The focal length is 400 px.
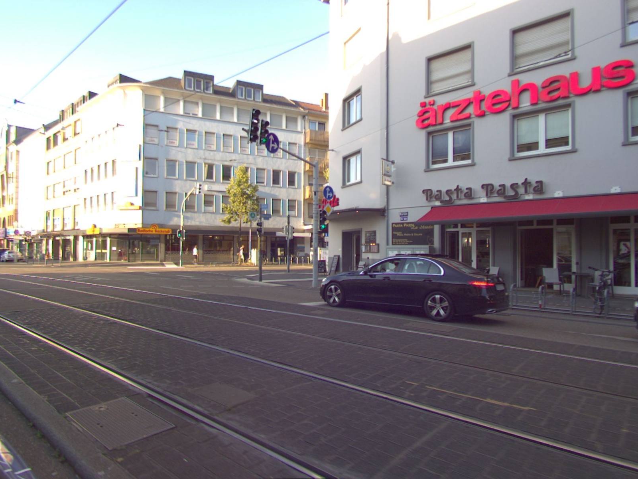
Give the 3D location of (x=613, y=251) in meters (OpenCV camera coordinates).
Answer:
(9.38, 0.37, 12.98)

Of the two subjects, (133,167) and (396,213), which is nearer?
(396,213)

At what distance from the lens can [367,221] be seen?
761 inches

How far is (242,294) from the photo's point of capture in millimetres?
13409

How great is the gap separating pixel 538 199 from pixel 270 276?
1419cm

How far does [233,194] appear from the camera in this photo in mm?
35467

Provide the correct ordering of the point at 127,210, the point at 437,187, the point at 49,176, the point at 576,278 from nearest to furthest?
the point at 576,278 → the point at 437,187 → the point at 127,210 → the point at 49,176

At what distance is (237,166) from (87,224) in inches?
681

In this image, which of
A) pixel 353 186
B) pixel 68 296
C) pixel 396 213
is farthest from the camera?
pixel 353 186

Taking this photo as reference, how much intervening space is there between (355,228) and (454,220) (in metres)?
6.61

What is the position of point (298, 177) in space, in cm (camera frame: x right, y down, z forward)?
(-223, -669, 4388)

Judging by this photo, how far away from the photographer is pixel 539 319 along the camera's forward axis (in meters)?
9.78

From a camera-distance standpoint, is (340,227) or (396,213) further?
(340,227)

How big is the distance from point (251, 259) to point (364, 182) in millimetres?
20725

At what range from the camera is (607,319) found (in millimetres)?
9548

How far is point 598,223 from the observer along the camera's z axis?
13.1m

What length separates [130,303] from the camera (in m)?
10.5

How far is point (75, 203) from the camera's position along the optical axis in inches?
1745

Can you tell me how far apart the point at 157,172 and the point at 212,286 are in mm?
24980

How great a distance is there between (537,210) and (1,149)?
8144 cm

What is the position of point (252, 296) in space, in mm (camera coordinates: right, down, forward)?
(-2148, 1785, 12702)

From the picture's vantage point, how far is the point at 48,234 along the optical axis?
47702mm
